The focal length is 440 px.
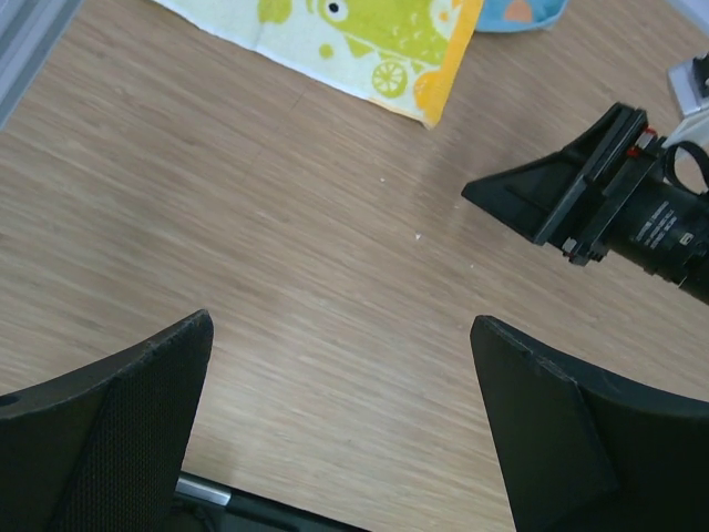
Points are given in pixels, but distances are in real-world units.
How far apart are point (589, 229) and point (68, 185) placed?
383 millimetres

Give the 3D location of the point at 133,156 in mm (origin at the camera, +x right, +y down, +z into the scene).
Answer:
(-178, -89, 346)

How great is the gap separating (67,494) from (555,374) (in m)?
0.093

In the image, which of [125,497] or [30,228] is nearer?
[125,497]

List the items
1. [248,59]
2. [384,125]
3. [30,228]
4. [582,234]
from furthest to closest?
[384,125] > [248,59] > [30,228] > [582,234]

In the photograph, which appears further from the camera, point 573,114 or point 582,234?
point 573,114

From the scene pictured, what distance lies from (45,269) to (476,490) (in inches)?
16.90

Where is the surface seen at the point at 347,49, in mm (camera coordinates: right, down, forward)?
(-8, -205, 404)

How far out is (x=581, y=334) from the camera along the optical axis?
477 mm

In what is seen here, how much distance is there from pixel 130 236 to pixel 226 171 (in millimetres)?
93

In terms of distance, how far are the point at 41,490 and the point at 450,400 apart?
15.63 inches

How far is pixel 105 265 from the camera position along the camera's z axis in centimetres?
33.7

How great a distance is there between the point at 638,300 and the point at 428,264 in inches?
10.92

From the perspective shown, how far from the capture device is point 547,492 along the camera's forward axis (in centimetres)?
9.4

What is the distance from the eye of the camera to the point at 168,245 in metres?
0.352

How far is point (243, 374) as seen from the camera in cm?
36.5

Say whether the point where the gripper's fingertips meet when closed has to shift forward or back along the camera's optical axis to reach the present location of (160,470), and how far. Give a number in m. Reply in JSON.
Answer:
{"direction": "back", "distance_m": 0.044}

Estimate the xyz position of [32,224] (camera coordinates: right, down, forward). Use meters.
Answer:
(-0.242, -0.033, 0.323)

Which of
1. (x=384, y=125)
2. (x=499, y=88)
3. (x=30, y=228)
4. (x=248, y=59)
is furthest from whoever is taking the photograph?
(x=499, y=88)

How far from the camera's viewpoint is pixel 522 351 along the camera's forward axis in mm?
107

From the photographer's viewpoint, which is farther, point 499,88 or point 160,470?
point 499,88

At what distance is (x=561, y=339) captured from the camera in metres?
0.469

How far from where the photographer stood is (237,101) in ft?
1.226

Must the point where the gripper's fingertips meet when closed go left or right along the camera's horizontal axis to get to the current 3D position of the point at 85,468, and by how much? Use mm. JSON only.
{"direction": "left", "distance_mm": 44}

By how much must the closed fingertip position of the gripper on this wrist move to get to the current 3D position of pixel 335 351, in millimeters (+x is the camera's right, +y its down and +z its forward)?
(-15, 57, 242)

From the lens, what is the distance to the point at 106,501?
8.2 centimetres

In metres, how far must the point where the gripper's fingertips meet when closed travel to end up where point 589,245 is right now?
0.222
